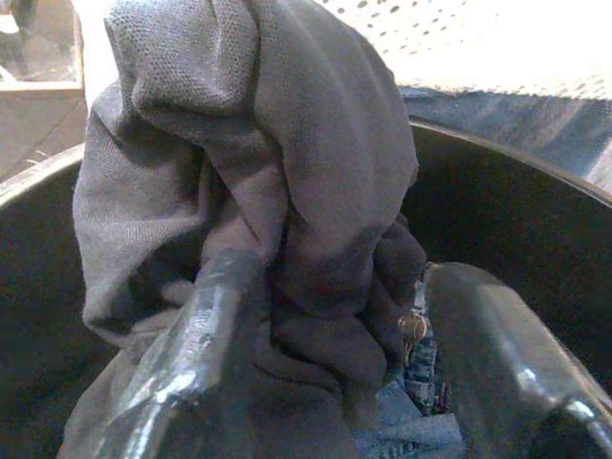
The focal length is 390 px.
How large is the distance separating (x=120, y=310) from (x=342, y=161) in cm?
8.0

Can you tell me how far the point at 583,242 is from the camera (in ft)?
0.668

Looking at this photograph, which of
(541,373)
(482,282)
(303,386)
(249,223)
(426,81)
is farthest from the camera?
(426,81)

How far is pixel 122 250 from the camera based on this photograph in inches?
4.40

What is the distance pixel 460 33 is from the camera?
18.5 cm

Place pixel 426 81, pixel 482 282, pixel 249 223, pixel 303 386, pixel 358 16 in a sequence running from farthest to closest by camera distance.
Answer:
pixel 426 81
pixel 358 16
pixel 303 386
pixel 249 223
pixel 482 282

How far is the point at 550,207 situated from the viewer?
0.690 ft

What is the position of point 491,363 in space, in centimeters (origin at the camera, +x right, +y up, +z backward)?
(3.0, -2.2, -6.2)

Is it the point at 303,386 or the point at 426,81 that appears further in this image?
the point at 426,81

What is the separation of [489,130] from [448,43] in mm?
99

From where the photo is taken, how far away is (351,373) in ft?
0.443

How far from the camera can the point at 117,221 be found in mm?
113

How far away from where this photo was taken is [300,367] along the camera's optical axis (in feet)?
0.420

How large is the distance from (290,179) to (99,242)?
0.200 feet

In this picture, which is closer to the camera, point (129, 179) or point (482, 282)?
point (482, 282)

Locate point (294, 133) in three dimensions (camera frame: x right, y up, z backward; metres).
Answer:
(-0.003, 0.023, -0.091)

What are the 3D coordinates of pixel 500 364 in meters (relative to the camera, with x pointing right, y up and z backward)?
(0.030, -0.021, -0.060)

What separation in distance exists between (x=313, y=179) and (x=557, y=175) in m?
0.165

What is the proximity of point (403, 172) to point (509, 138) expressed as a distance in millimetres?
188

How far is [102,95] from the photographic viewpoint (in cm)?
9.3

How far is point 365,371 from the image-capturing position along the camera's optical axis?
138 mm

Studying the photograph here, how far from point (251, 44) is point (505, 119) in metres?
0.226
